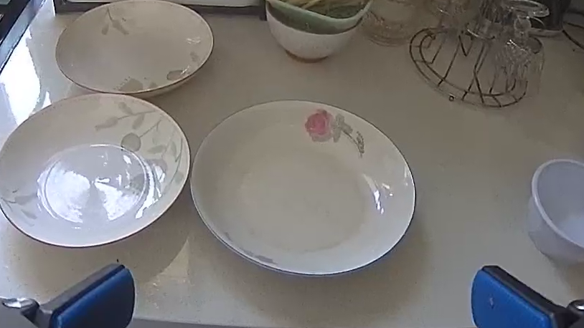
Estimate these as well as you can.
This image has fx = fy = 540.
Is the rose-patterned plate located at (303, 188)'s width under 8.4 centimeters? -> No.
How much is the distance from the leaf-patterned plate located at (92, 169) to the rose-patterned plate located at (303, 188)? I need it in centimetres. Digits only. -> 20.1
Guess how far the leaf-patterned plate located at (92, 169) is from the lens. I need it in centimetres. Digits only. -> 48.1
